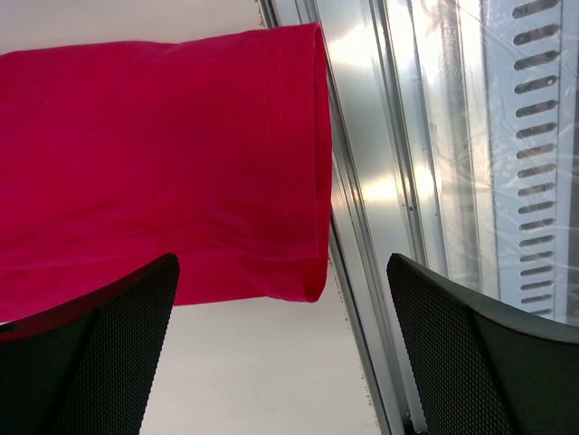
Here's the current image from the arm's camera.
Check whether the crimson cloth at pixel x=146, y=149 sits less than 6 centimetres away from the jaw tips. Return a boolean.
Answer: false
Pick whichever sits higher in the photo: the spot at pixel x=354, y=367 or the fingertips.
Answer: the fingertips
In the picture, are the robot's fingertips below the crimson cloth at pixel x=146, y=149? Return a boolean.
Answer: true
